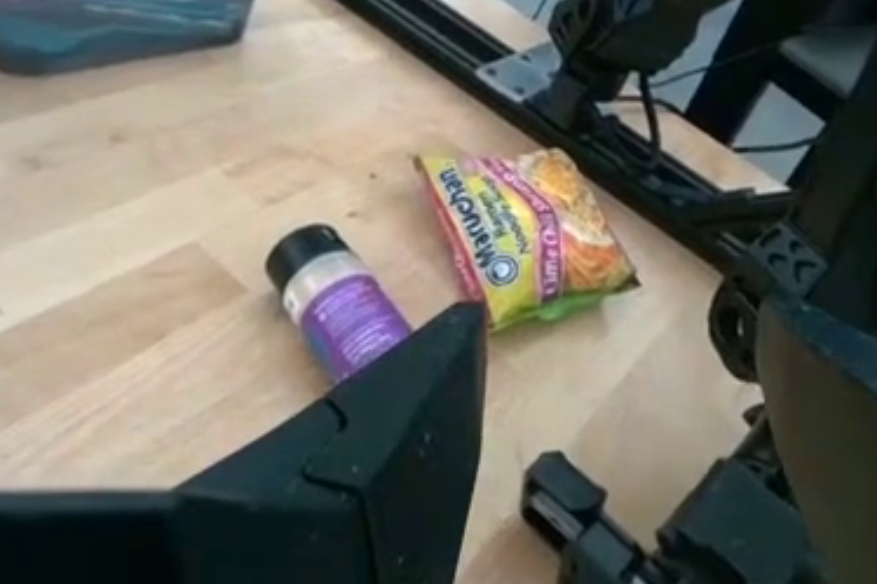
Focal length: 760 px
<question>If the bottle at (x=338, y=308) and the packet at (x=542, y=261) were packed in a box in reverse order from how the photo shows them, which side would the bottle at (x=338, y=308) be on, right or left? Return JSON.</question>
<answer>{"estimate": "right"}</answer>
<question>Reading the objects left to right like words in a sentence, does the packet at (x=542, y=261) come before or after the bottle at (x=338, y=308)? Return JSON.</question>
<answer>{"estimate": "after"}</answer>
